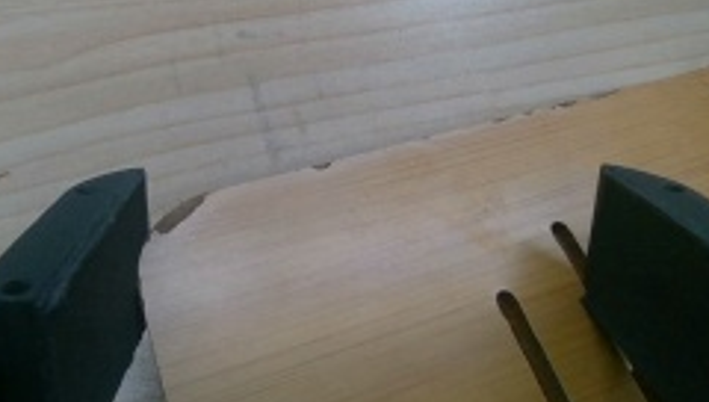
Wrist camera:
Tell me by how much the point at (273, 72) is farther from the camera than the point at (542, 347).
7.3 centimeters
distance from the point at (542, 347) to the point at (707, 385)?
2.3 centimeters
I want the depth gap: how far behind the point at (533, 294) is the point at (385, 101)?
7.1 centimeters
